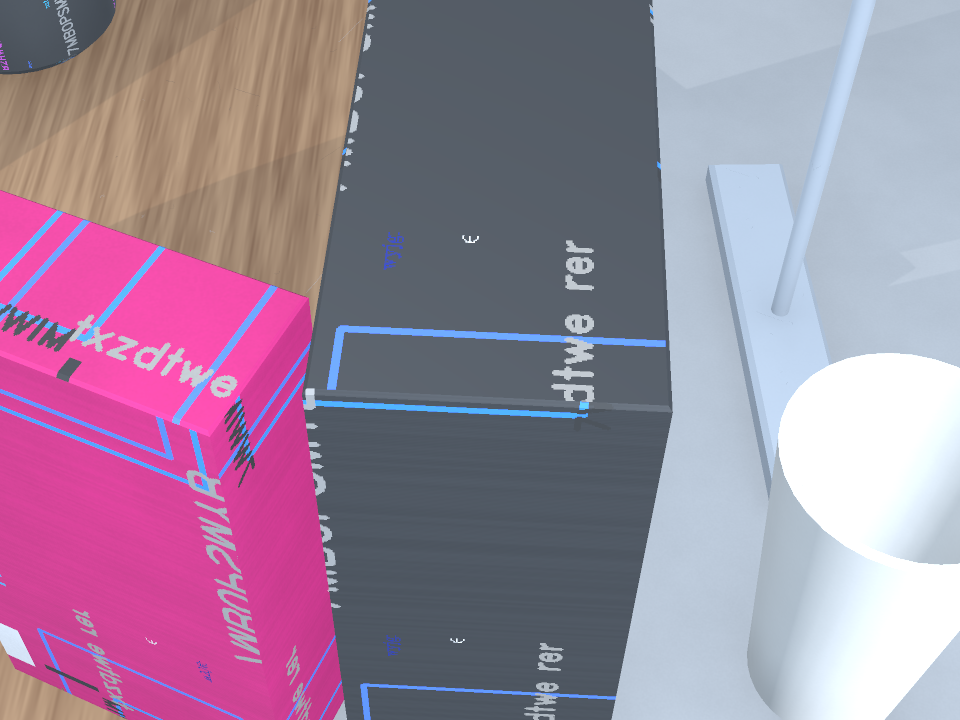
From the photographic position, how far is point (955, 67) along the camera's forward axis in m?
0.612

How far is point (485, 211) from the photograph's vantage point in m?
0.263

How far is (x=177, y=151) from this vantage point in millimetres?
567

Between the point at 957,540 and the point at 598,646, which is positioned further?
the point at 957,540

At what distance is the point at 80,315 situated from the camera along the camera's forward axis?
279mm

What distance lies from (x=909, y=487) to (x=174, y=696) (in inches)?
8.36

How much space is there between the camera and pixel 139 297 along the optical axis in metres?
0.282

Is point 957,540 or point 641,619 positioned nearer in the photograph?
point 957,540

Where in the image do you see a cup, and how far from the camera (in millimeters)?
[890,498], 395 millimeters

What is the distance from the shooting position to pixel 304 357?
29.3cm

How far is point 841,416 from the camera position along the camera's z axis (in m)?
0.372

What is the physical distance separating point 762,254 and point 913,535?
0.153 metres

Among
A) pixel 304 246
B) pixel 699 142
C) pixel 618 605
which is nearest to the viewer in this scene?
pixel 618 605

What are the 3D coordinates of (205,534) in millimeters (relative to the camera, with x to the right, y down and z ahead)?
(-58, 37, 293)

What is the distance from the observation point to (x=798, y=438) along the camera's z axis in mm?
363

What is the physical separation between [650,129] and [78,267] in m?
0.122

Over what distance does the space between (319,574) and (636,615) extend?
0.126 m

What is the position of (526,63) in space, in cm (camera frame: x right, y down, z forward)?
(1.0, -6.3, 29.2)
